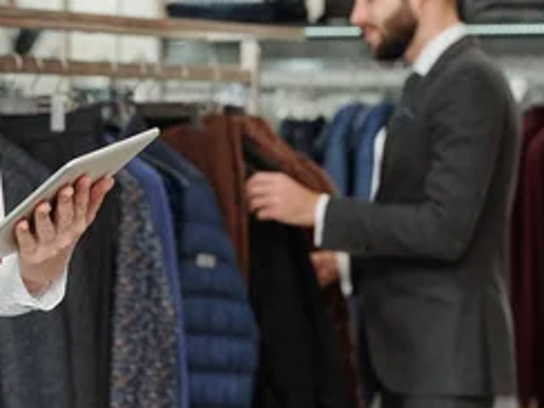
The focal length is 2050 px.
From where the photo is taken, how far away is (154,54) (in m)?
6.90

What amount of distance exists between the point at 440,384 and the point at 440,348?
8 centimetres

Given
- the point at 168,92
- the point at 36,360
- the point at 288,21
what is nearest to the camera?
the point at 36,360

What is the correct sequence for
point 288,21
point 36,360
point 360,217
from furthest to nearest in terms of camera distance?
point 288,21
point 360,217
point 36,360

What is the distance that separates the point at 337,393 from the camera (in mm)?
4593

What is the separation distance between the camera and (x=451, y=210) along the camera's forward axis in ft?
14.3

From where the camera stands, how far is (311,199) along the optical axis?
4418 millimetres

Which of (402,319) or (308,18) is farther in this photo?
(308,18)

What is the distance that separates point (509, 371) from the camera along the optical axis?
4.49 metres

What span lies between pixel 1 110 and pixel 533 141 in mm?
2502

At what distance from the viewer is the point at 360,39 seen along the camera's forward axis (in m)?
6.44

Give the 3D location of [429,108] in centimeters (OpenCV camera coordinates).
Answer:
(34, -21, 448)

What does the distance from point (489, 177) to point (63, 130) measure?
1.08 m

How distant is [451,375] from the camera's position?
442cm

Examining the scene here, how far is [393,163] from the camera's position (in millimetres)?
4566

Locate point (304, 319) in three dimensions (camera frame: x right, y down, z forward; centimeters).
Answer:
(7, 26, 456)

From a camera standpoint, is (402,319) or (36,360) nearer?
(36,360)

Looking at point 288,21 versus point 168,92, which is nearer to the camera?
point 168,92

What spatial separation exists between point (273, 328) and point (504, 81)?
744 millimetres

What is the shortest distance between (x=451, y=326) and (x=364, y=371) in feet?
4.02

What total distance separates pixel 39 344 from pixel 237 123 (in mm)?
936

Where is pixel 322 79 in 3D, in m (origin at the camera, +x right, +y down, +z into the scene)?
(0.16, -0.40, 6.59)

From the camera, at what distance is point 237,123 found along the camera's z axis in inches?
176
